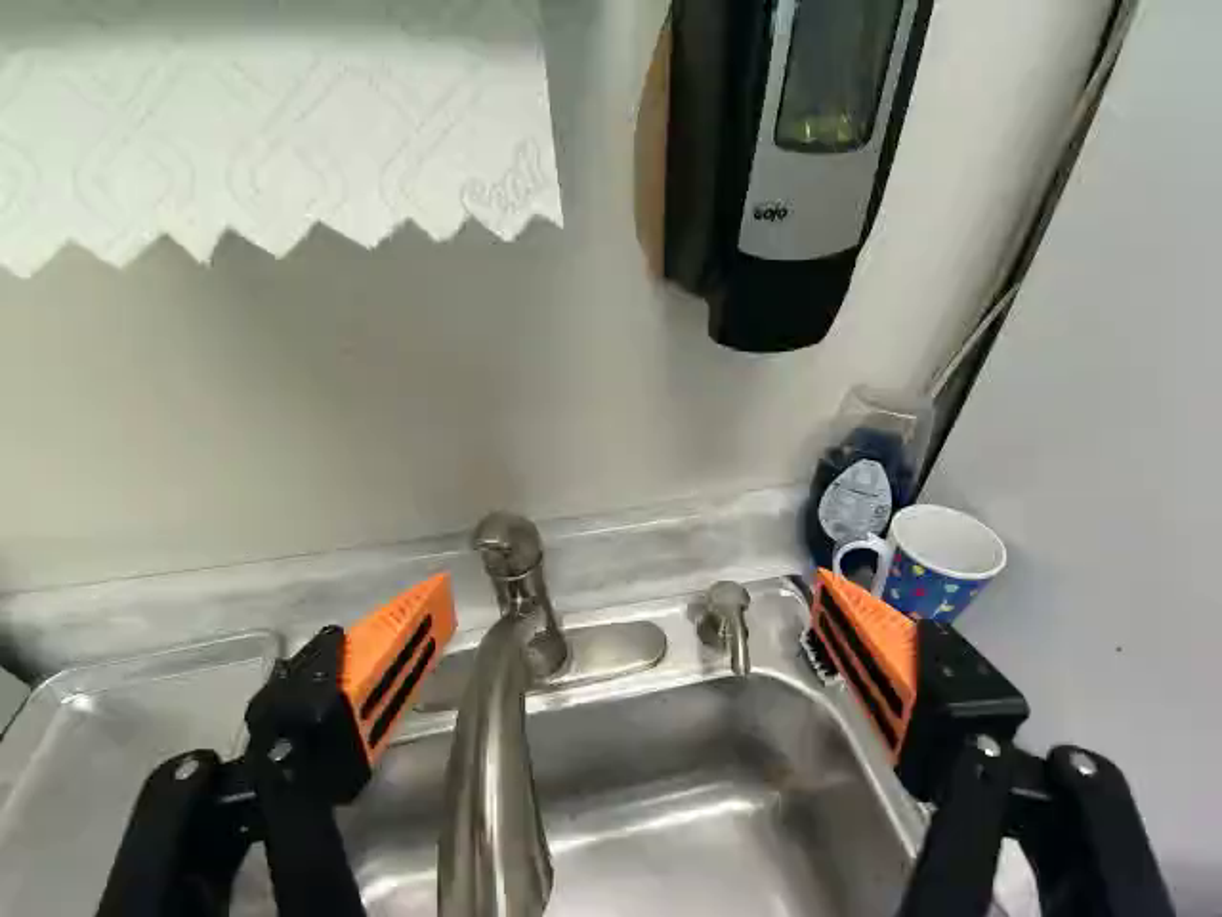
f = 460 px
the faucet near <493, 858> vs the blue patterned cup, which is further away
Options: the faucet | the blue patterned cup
the blue patterned cup
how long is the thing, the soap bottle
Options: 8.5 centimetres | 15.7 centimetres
15.7 centimetres
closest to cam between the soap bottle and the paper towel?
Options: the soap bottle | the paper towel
the paper towel
